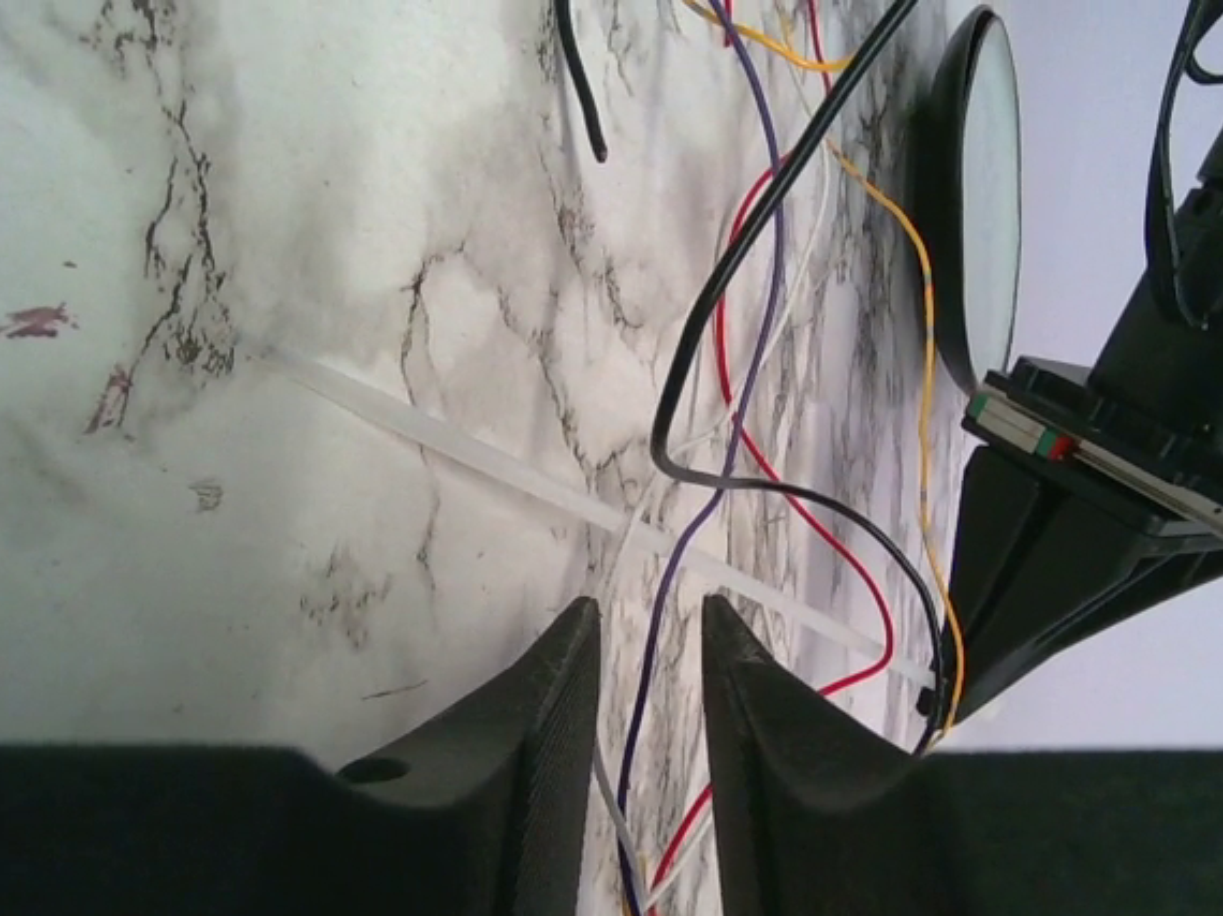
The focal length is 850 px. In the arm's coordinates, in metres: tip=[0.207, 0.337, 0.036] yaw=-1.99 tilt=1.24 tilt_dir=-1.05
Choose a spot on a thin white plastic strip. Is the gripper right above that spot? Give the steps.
Thin white plastic strip: at (367, 402)
Going straight down, the gripper lands at: (524, 613)
Gap right in the picture ~ -0.039 m
Gap up in the picture ~ 0.035 m
Picture right, in the arm's axes = (cos(yaw), sin(yaw)) = (cos(-1.99), sin(-1.99)) = (-0.407, -0.913)
Picture up, in the arm's axes = (-sin(yaw), cos(yaw)) = (0.913, -0.407)
Move = gap right * picture right + gap up * picture up = -0.039 * (-0.407, -0.913) + 0.035 * (0.913, -0.407) = (0.048, 0.021) m
Target = tip + move = (0.207, 0.337) + (0.048, 0.021) = (0.255, 0.358) m
Length of the move = sqrt(0.048**2 + 0.021**2) = 0.052 m
Lined up (within 0.02 m)? 0.052 >= 0.02, so no
